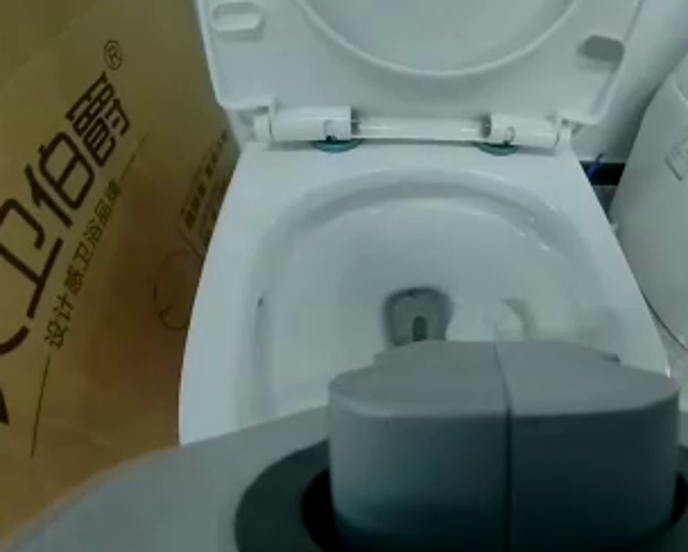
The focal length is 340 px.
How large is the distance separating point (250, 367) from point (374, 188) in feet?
0.626

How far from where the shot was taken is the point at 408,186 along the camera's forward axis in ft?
1.089

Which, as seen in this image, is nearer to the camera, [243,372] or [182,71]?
[243,372]

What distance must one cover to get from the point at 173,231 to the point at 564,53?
1.795 ft

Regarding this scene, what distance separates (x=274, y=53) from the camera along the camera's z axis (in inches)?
9.82

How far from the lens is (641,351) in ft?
0.620

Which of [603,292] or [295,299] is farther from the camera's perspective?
[295,299]

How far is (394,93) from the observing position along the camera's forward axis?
0.275m

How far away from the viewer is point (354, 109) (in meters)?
0.294

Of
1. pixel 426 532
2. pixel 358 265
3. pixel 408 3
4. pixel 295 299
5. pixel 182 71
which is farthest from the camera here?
pixel 182 71

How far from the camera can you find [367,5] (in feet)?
0.713

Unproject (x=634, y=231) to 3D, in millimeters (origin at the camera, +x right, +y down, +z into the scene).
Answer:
(608, -82, 543)

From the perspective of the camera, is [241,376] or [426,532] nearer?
[426,532]

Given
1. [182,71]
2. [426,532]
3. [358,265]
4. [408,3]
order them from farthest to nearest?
1. [182,71]
2. [358,265]
3. [408,3]
4. [426,532]

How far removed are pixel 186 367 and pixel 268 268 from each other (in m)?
0.100

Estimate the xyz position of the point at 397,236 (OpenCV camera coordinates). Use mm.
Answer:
(57, -44, 380)

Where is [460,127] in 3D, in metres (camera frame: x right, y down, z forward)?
(0.104, -0.143, 0.295)

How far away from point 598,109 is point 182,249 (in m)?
0.589

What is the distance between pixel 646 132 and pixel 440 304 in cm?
56.4

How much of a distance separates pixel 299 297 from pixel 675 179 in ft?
2.091

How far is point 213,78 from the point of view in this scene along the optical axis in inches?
10.32

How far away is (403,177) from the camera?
12.60 inches

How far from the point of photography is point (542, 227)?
295mm
